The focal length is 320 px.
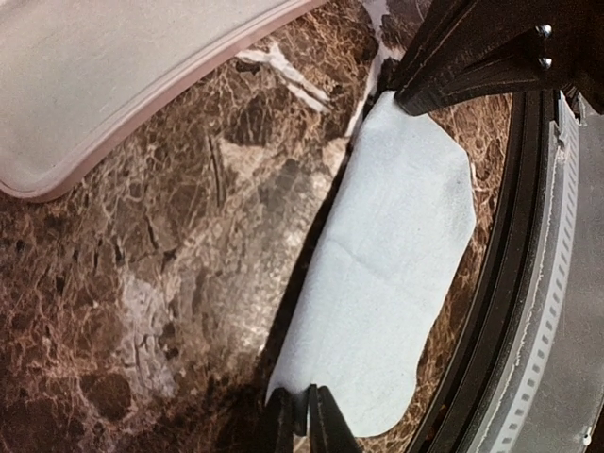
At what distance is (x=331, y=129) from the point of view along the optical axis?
0.370 feet

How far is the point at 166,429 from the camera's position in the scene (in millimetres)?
83

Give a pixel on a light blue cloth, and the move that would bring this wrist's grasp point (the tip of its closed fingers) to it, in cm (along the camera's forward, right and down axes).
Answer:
[387,274], offset (2.4, 3.2, -3.7)

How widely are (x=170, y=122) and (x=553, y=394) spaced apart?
32.9 cm

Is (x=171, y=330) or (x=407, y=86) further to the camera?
(x=407, y=86)

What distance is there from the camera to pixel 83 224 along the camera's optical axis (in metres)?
0.079

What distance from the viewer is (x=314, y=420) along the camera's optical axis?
0.073 meters

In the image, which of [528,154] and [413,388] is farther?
[528,154]

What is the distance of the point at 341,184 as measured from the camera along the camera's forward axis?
0.112 metres

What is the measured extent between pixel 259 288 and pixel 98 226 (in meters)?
0.052

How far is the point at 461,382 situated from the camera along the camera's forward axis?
0.454ft

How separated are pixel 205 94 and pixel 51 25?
0.061 m

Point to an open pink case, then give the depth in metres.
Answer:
(113, 75), 0.079 metres

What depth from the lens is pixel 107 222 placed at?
0.082 meters

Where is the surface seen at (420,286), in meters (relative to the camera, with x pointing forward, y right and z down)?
(0.123, 0.051, 0.024)

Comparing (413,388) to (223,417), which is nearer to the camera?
(223,417)

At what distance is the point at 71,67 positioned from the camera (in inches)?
2.90

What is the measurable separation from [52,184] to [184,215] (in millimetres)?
39

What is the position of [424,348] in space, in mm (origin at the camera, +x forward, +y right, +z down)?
(126, 56, 52)
